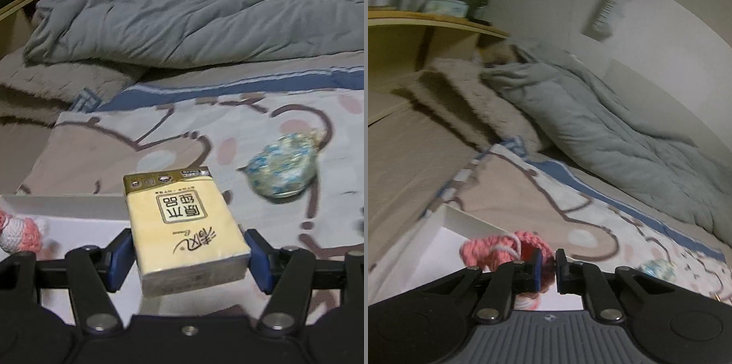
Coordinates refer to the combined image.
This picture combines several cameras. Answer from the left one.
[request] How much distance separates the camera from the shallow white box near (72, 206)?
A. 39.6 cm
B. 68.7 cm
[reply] A
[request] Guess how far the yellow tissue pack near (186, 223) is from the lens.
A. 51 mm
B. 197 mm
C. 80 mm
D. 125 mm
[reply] D
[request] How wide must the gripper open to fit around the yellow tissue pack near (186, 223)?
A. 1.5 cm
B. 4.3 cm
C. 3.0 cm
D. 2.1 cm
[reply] B
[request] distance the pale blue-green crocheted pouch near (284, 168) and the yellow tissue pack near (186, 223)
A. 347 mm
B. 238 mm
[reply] B
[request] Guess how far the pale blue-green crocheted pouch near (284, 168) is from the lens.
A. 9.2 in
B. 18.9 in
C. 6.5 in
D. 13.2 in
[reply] D
